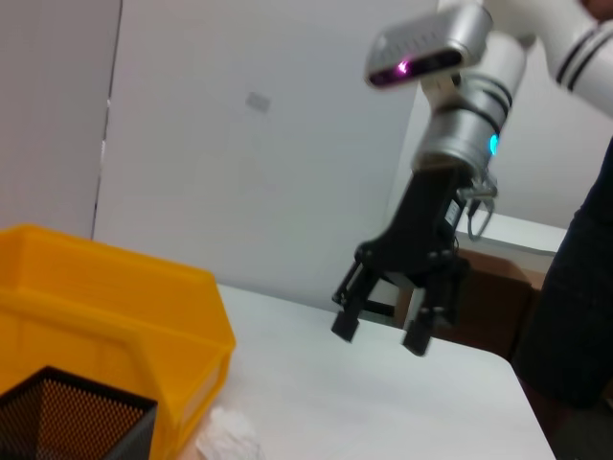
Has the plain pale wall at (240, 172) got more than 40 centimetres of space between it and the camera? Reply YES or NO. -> YES
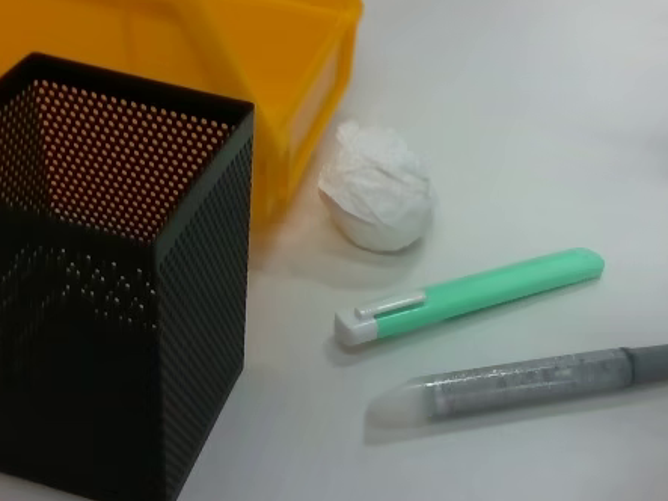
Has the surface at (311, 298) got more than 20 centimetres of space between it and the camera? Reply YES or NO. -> YES
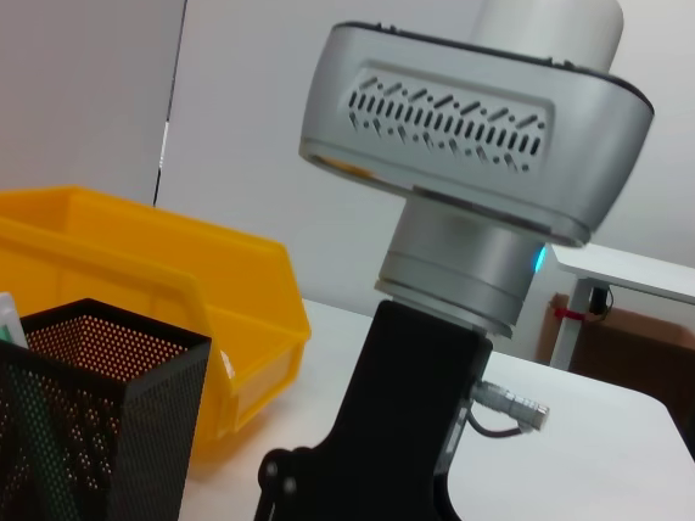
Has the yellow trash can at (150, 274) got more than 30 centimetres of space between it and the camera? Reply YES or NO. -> YES
